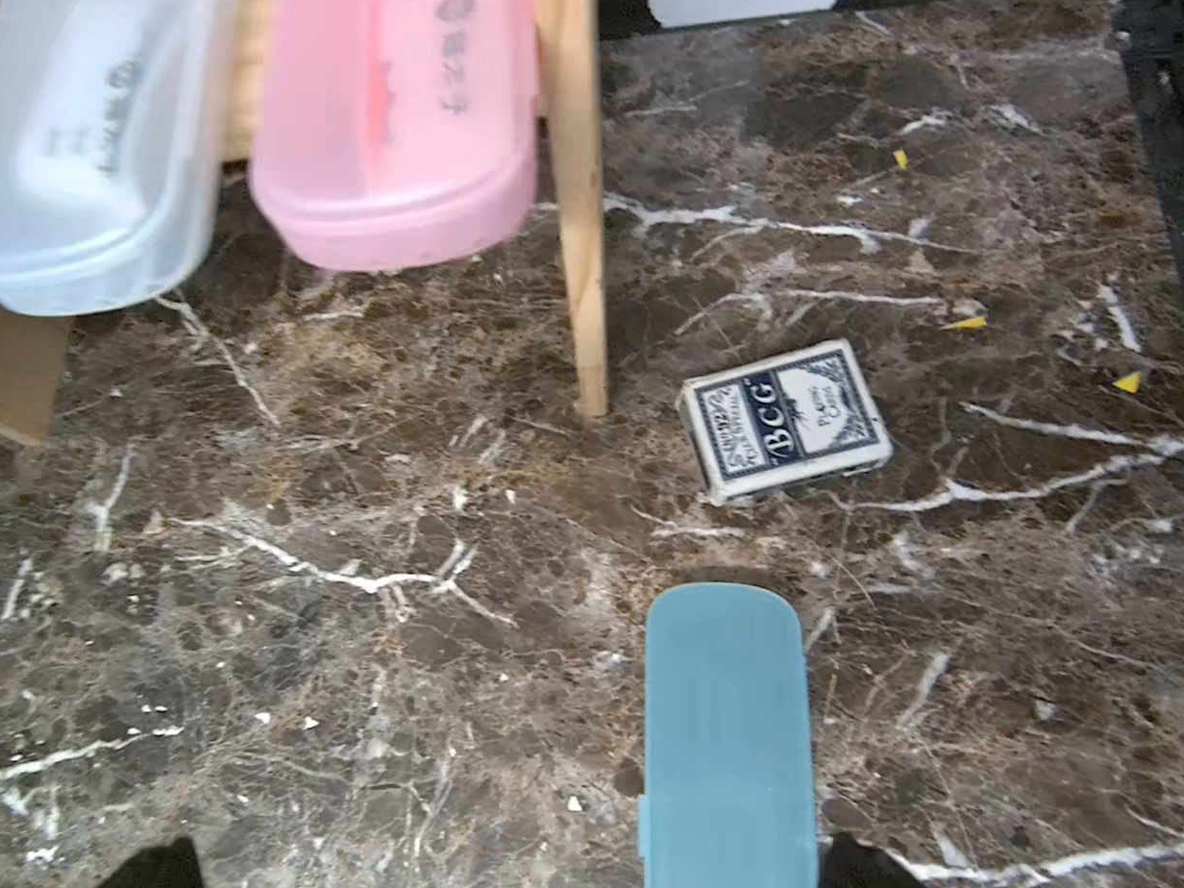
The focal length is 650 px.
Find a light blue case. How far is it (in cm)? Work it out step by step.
Position in the image: (725, 808)
Opposite edges: (639, 826), (815, 821)
Apparent span = sqrt((815 - 639)**2 + (826 - 821)**2) = 176 px
Actual span ~ 7.9 cm
Depth = focal length * actual span / apparent span = 650 * 7.9 / 176 = 29.2 cm
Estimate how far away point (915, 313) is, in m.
0.37
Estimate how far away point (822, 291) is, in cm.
38.1
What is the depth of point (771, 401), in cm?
34.8
